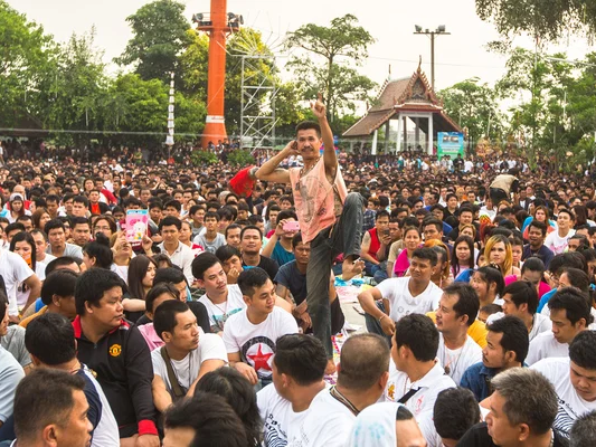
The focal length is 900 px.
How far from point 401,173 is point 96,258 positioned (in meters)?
29.1

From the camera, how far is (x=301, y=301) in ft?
27.7

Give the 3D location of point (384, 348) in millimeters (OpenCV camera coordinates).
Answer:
(416, 603, 4376)

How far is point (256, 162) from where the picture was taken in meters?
36.6

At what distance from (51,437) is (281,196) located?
1248 centimetres

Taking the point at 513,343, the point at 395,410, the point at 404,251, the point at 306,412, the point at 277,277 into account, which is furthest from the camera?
the point at 404,251

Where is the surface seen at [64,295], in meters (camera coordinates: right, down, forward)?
(-1.56, 0.48, 6.03)

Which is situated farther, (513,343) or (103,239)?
(103,239)

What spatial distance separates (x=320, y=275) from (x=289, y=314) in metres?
0.85

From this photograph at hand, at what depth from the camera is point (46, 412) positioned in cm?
365

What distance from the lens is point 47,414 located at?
365cm

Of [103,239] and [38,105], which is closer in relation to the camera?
[103,239]

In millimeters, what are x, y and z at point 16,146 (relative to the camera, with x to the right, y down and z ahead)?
(-12676, -3446, 40648)

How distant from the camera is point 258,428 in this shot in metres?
4.17

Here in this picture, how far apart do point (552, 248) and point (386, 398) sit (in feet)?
23.6

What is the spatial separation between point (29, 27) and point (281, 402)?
45857 millimetres

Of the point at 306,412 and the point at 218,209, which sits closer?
the point at 306,412

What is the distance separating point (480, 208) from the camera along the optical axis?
52.3 feet

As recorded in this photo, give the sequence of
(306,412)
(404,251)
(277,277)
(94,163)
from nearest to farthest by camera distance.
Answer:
(306,412), (277,277), (404,251), (94,163)

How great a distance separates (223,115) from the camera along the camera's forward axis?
1851 inches

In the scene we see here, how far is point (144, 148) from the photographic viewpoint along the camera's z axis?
144 ft

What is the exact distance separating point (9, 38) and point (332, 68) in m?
16.5

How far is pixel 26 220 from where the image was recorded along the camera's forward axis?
1199 cm
